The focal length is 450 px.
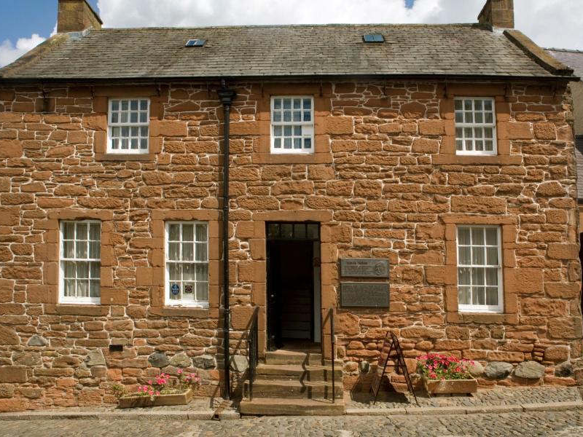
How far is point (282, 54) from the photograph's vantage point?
10201mm

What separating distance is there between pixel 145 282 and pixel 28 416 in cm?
316

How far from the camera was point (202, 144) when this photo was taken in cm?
921

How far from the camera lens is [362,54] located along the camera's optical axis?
1020 cm

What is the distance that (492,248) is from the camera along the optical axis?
896 centimetres

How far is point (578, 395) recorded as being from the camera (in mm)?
8079

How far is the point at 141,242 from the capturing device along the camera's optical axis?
29.8 ft

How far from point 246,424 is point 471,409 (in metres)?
3.84

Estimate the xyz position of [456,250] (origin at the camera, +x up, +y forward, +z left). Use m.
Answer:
(-0.64, 8.84, -3.27)

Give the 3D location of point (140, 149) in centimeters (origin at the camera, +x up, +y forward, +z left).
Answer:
(143, 939, 313)

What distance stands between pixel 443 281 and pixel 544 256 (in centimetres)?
205

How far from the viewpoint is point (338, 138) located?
29.9 ft

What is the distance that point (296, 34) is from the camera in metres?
11.4

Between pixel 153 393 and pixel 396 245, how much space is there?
5.43m

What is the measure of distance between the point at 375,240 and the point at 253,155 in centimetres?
300

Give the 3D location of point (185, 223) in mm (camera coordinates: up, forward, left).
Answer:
(-96, 9197, 2155)

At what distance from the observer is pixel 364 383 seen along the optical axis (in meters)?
8.64

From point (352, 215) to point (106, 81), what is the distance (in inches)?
224
